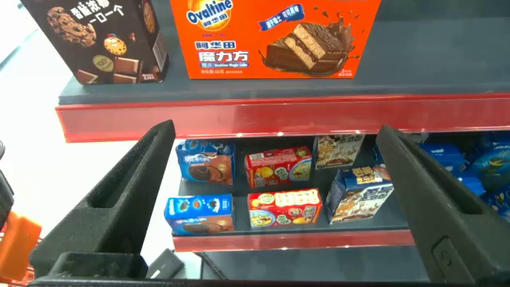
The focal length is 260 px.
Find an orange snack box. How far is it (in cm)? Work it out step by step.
Location: (280, 207)
Opposite edges: (249, 211), (321, 205)
Apparent span = √((321 − 249)² + (211 − 205)²) = 72 px
True span ≈ 11.9 cm
Depth = focal length × true span / apparent span = 260 × 11.9 / 72 = 43.0 cm
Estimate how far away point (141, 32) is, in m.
0.19
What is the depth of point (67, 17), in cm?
17.4
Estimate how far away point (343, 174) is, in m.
0.41
